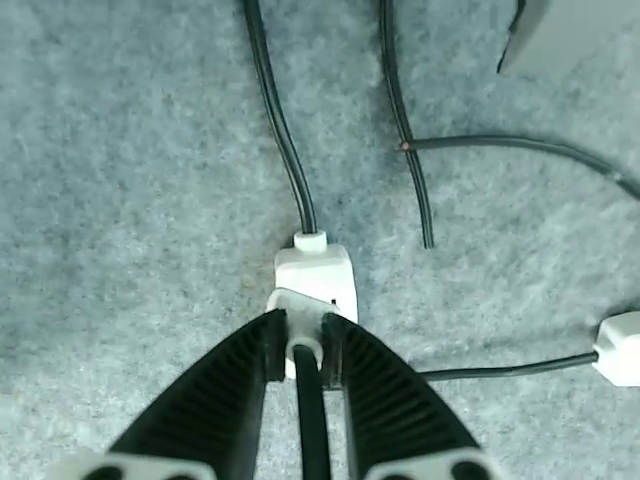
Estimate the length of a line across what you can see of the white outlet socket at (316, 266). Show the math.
True span ≈ 3.0 cm
Edges: (280, 251), (354, 283)
Apparent span = √((354 − 280)² + (283 − 251)²) = 81 px
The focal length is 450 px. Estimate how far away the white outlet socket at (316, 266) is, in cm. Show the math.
Depth = focal length × true span / apparent span = 450 × 3.0 / 81 = 16.7 cm
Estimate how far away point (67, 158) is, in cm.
15.0
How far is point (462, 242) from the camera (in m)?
0.184
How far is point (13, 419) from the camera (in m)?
0.181
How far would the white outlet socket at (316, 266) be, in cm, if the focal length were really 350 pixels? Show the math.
Depth = focal length × true span / apparent span = 350 × 3.0 / 81 = 13.0 cm
